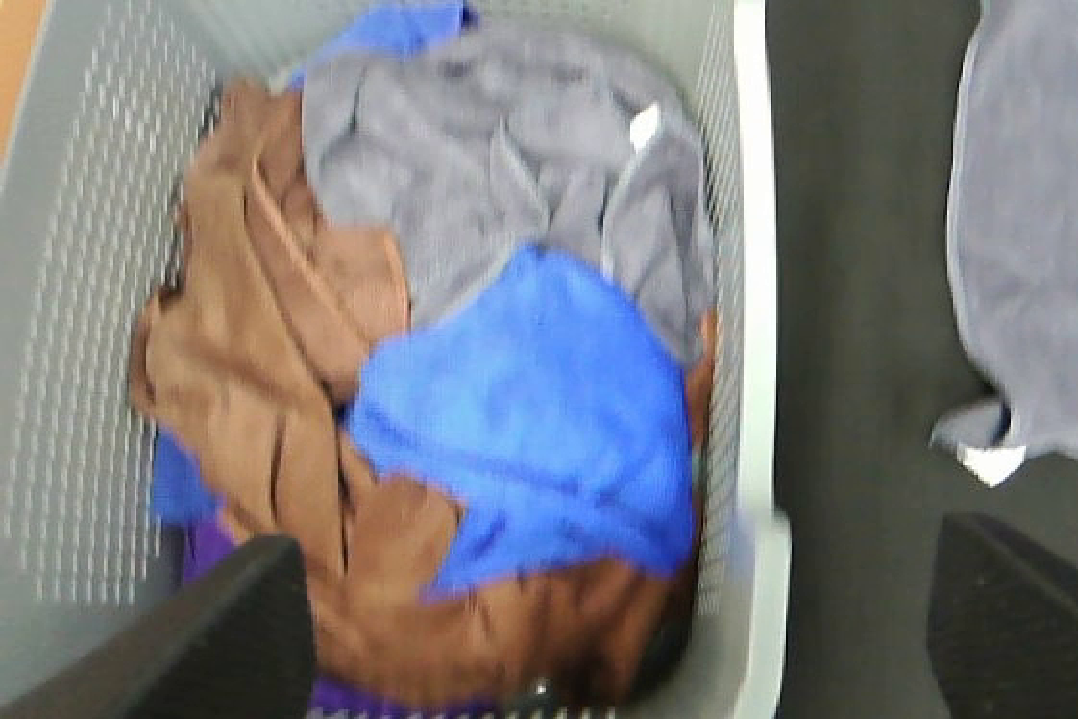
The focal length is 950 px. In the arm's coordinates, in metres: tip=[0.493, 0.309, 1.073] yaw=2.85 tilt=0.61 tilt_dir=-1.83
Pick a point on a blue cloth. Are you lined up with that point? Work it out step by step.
Blue cloth: pixel (535, 404)
Where the gripper would land, going straight down: (610, 586)
Offset right in the image ≈ -0.033 m
Offset up in the image ≈ 0.075 m
Image right, in the arm's axes = (cos(yaw), sin(yaw)) = (cos(2.85), sin(2.85)) = (-0.958, 0.287)
Image up, in the arm's axes = (-sin(yaw), cos(yaw)) = (-0.287, -0.958)
Move = offset right · image right + offset up · image up = -0.033 · (-0.958, 0.287) + 0.075 · (-0.287, -0.958) = (0.010, -0.081) m
New position = tip + move = (0.493, 0.309) + (0.010, -0.081) = (0.503, 0.228) m
Length of the move = √(0.010² + (-0.081)²) = 0.082 m
Lined up (within 0.02 m)? 0.082 ≥ 0.02, so no
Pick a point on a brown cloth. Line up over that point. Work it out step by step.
Brown cloth: pixel (250, 350)
Where the gripper would land, going straight down: (610, 586)
Offset right in the image ≈ -0.155 m
Offset up in the image ≈ 0.096 m
Image right, in the arm's axes = (cos(yaw), sin(yaw)) = (cos(2.85), sin(2.85)) = (-0.958, 0.287)
Image up, in the arm's axes = (-sin(yaw), cos(yaw)) = (-0.287, -0.958)
Move = offset right · image right + offset up · image up = -0.155 · (-0.958, 0.287) + 0.096 · (-0.287, -0.958) = (0.121, -0.136) m
New position = tip + move = (0.493, 0.309) + (0.121, -0.136) = (0.614, 0.173) m
Length of the move = √(0.121² + (-0.136)²) = 0.182 m
Lined up before the move (within 0.02 m)? 0.182 ≥ 0.02, so no
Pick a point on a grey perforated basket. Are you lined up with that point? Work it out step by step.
Grey perforated basket: pixel (164, 8)
Where the gripper would land, going straight down: (610, 586)
Offset right in the image ≈ -0.197 m
Offset up in the image ≈ 0.243 m
Image right, in the arm's axes = (cos(yaw), sin(yaw)) = (cos(2.85), sin(2.85)) = (-0.958, 0.287)
Image up, in the arm's axes = (-sin(yaw), cos(yaw)) = (-0.287, -0.958)
Move = offset right · image right + offset up · image up = -0.197 · (-0.958, 0.287) + 0.243 · (-0.287, -0.958) = (0.119, -0.289) m
New position = tip + move = (0.493, 0.309) + (0.119, -0.289) = (0.612, 0.020) m
Length of the move = √(0.119² + (-0.289)²) = 0.313 m
Lined up (within 0.02 m)? 0.313 ≥ 0.02, so no
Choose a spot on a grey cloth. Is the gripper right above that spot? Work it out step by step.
Grey cloth: pixel (514, 135)
Where the gripper would land, going straight down: (610, 586)
Offset right in the image ≈ -0.047 m
Offset up in the image ≈ 0.206 m
Image right, in the arm's axes = (cos(yaw), sin(yaw)) = (cos(2.85), sin(2.85)) = (-0.958, 0.287)
Image up, in the arm's axes = (-sin(yaw), cos(yaw)) = (-0.287, -0.958)
Move = offset right · image right + offset up · image up = -0.047 · (-0.958, 0.287) + 0.206 · (-0.287, -0.958) = (-0.014, -0.211) m
New position = tip + move = (0.493, 0.309) + (-0.014, -0.211) = (0.479, 0.098) m
Length of the move = √((-0.014)² + (-0.211)²) = 0.211 m
Lined up (within 0.02 m)? 0.211 ≥ 0.02, so no
